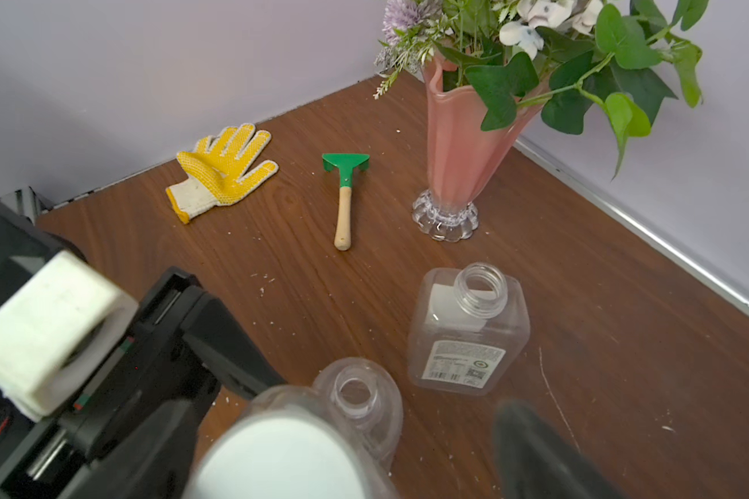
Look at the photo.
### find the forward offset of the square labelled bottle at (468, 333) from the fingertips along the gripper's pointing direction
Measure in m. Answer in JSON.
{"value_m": 0.182}

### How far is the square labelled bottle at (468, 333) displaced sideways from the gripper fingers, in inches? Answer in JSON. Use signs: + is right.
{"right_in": 4.5}

